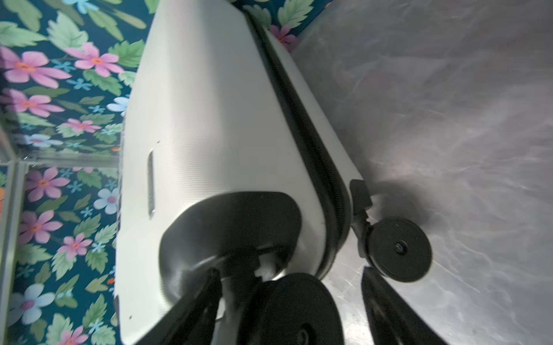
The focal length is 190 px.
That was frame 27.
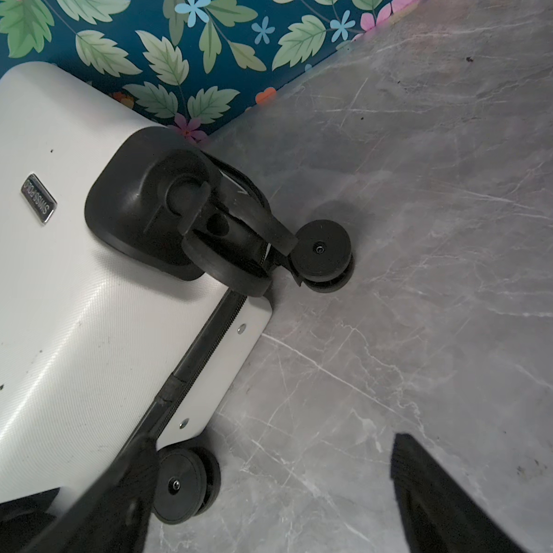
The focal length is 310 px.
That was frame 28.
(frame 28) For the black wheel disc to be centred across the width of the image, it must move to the right.
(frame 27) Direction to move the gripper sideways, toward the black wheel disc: right.
